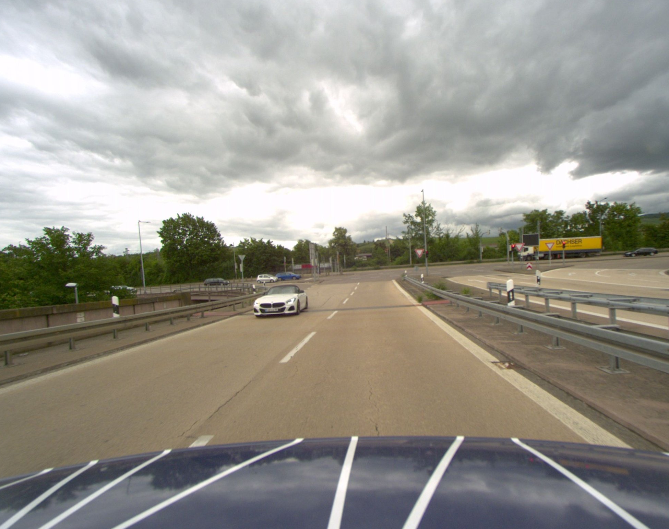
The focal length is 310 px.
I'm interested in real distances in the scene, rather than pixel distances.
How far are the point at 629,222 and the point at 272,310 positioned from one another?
250ft

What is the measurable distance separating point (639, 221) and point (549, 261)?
27.2m

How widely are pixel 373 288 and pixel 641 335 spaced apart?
72.1ft

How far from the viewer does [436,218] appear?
214 ft

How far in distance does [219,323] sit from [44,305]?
102 ft

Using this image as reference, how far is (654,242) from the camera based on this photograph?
57504 mm

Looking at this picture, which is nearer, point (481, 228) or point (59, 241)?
point (59, 241)

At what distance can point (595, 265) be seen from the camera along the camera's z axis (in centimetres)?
3757

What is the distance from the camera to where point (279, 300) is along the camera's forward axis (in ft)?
43.4

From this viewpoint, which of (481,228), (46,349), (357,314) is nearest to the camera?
(46,349)

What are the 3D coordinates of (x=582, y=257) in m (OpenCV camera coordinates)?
(45.32, -1.24, 53.62)

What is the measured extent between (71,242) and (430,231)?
58449 mm

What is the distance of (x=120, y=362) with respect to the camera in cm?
712

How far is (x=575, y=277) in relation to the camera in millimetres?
23880

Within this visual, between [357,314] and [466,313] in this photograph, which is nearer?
[466,313]

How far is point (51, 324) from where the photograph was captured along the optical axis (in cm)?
835

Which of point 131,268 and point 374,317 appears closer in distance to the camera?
point 374,317

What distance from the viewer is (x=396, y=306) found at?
14.6 metres

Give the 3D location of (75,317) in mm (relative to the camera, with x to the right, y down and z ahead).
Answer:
(-7020, 1484, 9007)

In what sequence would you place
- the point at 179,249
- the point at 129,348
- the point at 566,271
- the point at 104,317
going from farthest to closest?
1. the point at 179,249
2. the point at 566,271
3. the point at 104,317
4. the point at 129,348

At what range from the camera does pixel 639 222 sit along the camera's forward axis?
5670 centimetres

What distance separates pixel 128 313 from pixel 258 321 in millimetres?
4354

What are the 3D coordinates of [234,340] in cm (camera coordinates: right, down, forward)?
(-279, 219, 901)
